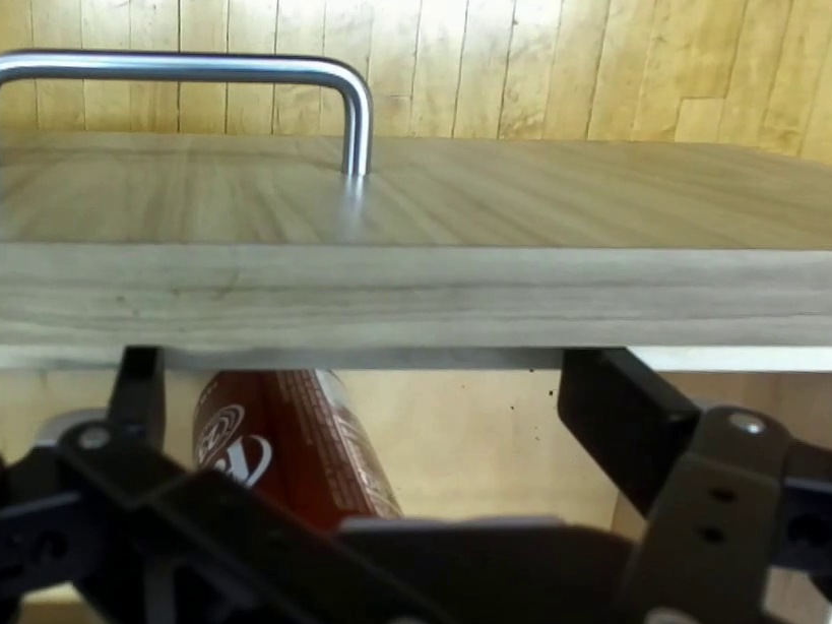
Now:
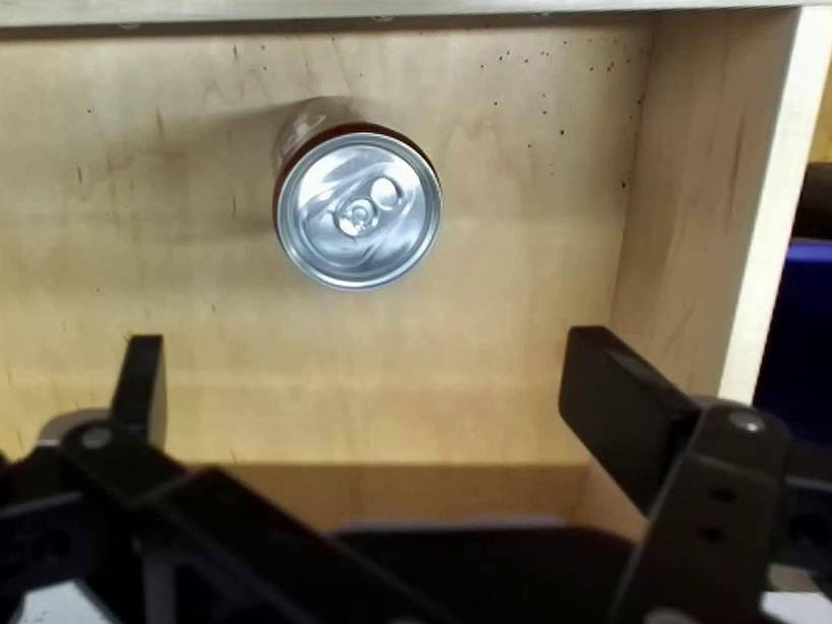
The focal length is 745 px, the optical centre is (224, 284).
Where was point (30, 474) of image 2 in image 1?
on the gripper
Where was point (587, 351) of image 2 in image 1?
on the gripper
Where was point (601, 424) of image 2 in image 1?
on the gripper
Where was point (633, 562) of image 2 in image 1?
on the gripper
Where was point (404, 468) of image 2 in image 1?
hidden
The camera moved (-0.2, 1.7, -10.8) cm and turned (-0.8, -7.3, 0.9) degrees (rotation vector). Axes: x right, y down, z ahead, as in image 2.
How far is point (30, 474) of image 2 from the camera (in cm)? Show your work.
Match in image 1: it moves with the camera, so can't triangulate
Estimated depth ~ 11.5 cm
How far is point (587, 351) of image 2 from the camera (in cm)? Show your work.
Match in image 1: it moves with the camera, so can't triangulate
Estimated depth ~ 15.1 cm
